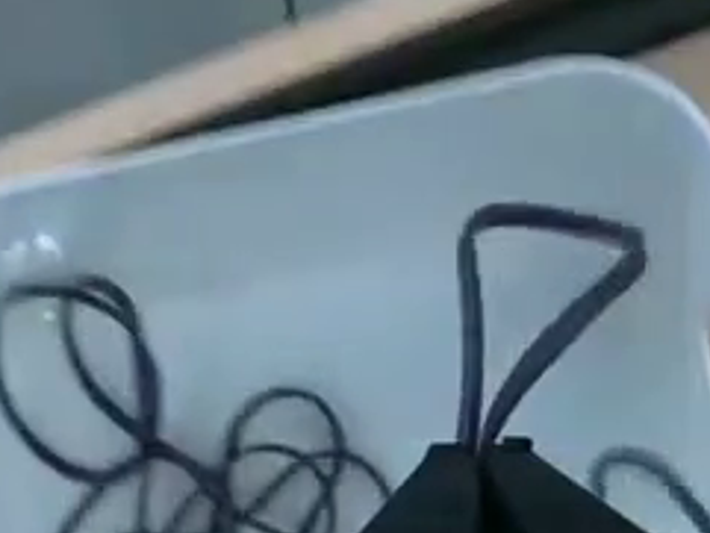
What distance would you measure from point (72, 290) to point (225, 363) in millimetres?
40

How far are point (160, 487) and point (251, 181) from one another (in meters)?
0.086

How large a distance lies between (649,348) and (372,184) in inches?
3.13

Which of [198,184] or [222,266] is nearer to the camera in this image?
[198,184]

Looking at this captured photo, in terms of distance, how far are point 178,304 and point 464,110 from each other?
0.105 metres

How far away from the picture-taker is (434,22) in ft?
0.768

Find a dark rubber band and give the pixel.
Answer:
(549, 284)

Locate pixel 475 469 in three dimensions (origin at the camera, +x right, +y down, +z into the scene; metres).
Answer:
(0.013, 0.021, 0.098)

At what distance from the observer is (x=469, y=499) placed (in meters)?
0.088

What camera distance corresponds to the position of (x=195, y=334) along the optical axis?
0.775ft

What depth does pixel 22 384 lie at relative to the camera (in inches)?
8.87

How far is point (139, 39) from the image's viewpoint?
46.99 inches

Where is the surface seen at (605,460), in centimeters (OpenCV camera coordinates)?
(5.7, 4.5, 21.4)

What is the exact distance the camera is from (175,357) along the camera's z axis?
236 millimetres

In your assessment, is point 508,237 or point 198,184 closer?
point 198,184

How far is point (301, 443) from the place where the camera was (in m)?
0.227

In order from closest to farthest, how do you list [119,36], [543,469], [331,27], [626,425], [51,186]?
[543,469] < [51,186] < [626,425] < [331,27] < [119,36]

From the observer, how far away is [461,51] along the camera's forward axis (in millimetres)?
235
